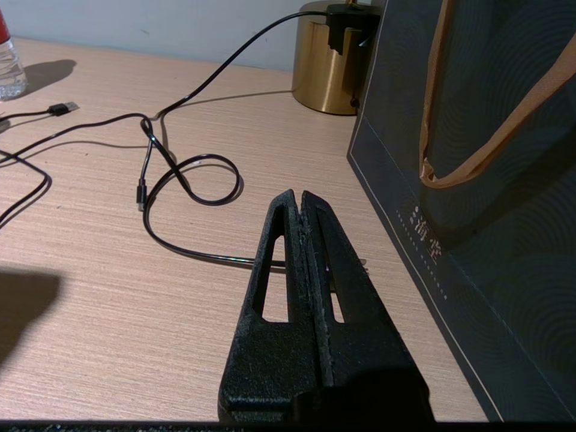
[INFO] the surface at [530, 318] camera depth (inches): 8.0
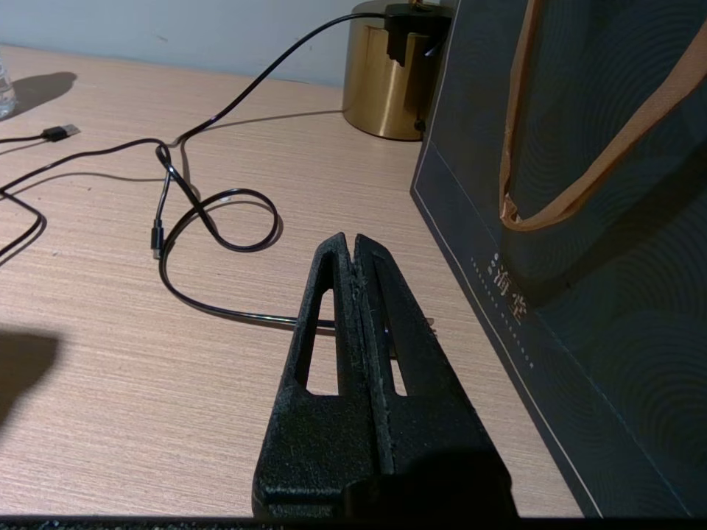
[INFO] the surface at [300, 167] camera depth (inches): 17.4
